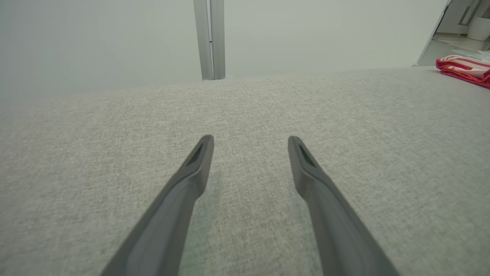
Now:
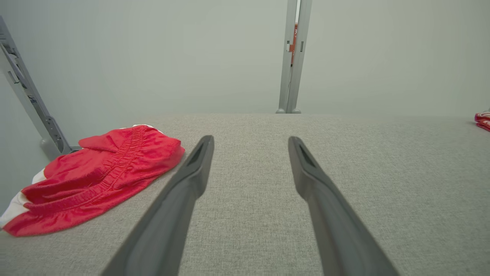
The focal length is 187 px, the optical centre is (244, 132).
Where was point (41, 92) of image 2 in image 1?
out of view
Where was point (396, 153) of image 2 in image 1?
[388, 128]
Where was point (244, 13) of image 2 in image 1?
out of view
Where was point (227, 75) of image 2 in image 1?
[110, 33]
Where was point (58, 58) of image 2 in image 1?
out of view
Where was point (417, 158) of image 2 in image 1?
[421, 131]
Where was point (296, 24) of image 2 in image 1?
out of view
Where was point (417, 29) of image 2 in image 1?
out of view
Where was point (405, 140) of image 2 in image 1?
[387, 101]
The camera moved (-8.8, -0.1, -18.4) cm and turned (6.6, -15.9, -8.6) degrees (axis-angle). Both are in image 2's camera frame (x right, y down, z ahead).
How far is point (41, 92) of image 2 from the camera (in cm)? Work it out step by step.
In image 1: out of view, so can't triangulate
Depth by eye ~ 71.1 cm
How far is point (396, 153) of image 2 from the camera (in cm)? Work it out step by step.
In image 1: (388, 128)
Lens distortion: small
Without the rotation = (388, 128) rotated by (-6.6, 15.9, 8.6) degrees = (496, 186)
Parallax in x = 496 - 396 = 100 px
Pixels from centre = 496 - 244 = 252 px
Depth = (focal length * move right - pixels from centre * move ahead) / parallax = (187 * (-8.8) - 252 * (-18.4)) / 100 = (-1645.6 - (-4636.8)) / 100 = 2991.2 / 100 = 29.9 cm
